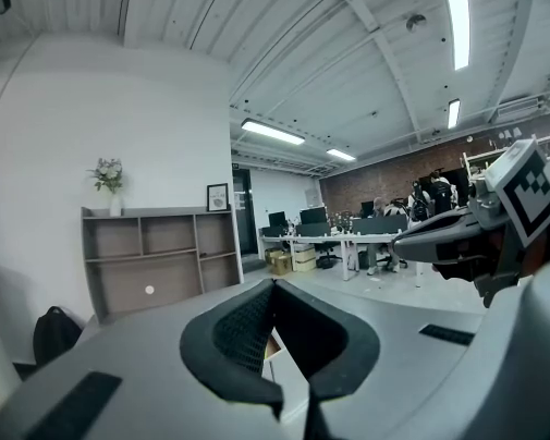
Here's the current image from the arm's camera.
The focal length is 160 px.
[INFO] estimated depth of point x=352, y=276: 2.9 m
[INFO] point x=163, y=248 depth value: 0.9 m
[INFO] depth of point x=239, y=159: 4.1 m
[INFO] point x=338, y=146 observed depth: 4.1 m
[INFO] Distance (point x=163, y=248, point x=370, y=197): 5.7 m
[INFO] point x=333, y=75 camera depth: 1.7 m
